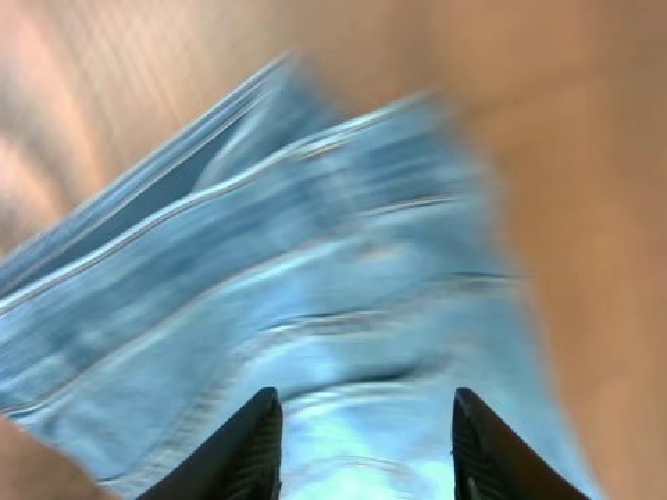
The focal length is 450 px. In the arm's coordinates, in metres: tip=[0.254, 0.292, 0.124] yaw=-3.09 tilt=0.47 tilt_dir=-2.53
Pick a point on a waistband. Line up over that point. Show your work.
Waistband: at (386, 164)
Spot straight below the gripper: (256, 263)
Error right in the picture ~ 0.069 m
Error up in the picture ~ 0.048 m
Picture right, in the arm's axes = (cos(yaw), sin(yaw)) = (cos(-3.09), sin(-3.09)) = (-0.999, -0.052)
Picture up, in the arm's axes = (-sin(yaw), cos(yaw)) = (0.052, -0.999)
Move = error right * picture right + error up * picture up = 0.069 * (-0.999, -0.052) + 0.048 * (0.052, -0.999) = (-0.066, -0.052) m
New position = tip + move = (0.254, 0.292) + (-0.066, -0.052) = (0.188, 0.240) m
Distance to move = sqrt((-0.066)**2 + (-0.052)**2) = 0.084 m
Already lined up (within 0.02 m)? 0.084 >= 0.02, so no
